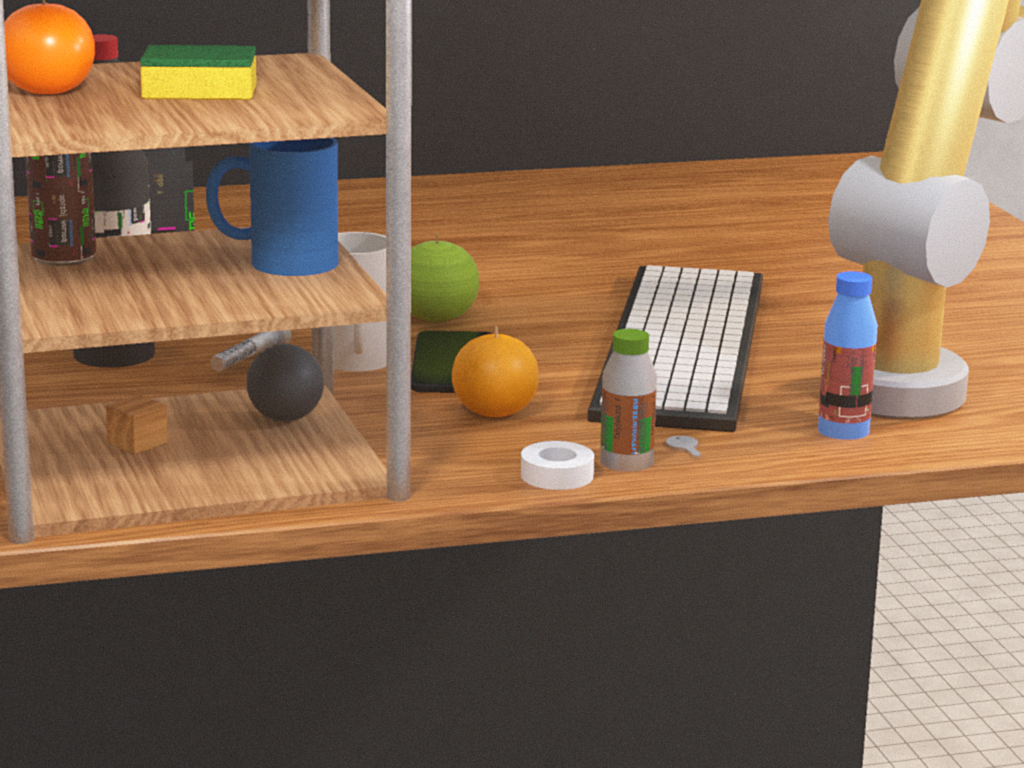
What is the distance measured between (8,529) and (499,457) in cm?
42.0

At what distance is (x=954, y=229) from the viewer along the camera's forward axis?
2006mm

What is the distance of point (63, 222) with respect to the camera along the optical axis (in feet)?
6.156

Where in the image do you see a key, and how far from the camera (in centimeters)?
(684,445), 196.9 centimeters

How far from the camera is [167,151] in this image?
2181 millimetres

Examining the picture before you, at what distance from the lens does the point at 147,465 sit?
6.191ft

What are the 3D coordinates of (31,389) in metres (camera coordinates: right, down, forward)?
(-0.434, 0.005, 2.080)

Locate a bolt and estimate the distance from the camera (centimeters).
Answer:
[249, 348], 214.2 centimeters

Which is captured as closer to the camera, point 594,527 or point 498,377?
point 594,527

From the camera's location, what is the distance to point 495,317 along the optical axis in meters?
2.296

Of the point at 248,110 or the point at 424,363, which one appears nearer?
the point at 248,110

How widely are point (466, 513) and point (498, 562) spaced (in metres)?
1.182

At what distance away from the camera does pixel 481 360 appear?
1.999 metres

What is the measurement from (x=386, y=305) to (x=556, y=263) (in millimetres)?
688

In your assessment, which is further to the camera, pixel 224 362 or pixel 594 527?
pixel 224 362

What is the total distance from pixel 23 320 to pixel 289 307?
20.4cm

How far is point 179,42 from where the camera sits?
8.768 feet

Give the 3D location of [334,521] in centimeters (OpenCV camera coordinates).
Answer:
(-14.0, 10.8, 181.3)

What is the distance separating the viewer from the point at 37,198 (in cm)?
187.3
